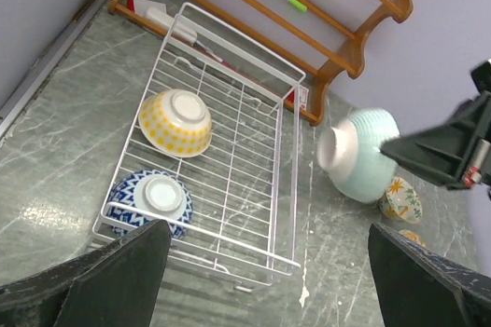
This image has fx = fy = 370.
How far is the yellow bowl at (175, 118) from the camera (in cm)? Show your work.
Real size ≈ 10.8 cm
Edge pixels: (139, 123), (211, 123)
Size in the image = 211 - 139 = 72 px
Depth = focal length · real size / size in the image = 370 · 10.8 / 72 = 55.5 cm
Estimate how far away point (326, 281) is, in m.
0.682
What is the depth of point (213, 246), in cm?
58.6
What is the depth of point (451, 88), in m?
0.940
